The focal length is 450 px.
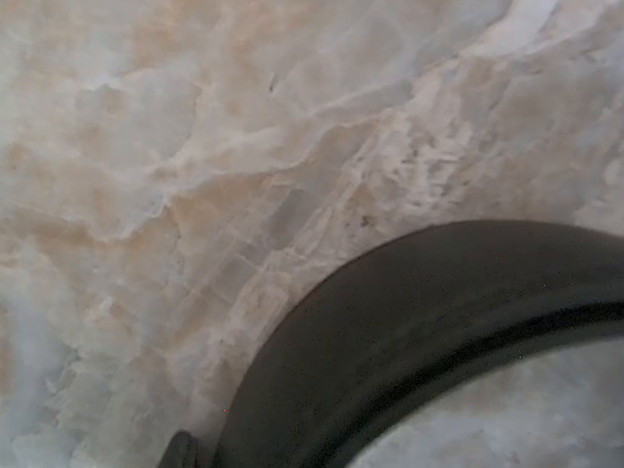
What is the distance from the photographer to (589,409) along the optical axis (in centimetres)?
10.8

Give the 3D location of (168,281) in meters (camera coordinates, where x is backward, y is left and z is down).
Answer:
(-0.085, 0.029, 0.009)

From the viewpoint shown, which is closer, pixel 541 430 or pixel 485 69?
pixel 485 69

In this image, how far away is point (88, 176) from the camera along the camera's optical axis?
0.077m

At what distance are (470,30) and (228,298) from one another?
0.065 m

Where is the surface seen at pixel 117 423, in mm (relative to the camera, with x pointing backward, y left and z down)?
(-90, 40, 36)

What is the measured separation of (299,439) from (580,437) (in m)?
0.071

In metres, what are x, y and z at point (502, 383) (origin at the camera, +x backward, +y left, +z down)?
(-0.103, -0.037, 0.028)

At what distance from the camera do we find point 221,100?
7.9 centimetres

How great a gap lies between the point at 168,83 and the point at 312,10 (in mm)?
29

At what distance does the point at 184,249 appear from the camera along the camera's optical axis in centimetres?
8.4

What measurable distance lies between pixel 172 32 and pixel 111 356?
6.0cm

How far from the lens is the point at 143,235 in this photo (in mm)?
82

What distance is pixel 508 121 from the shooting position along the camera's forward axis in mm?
90

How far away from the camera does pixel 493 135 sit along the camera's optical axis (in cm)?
9.0

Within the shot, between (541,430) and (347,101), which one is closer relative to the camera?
(347,101)

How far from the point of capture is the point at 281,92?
0.264 feet

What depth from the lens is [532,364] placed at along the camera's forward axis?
0.337 feet

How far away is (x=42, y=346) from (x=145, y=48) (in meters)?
0.058
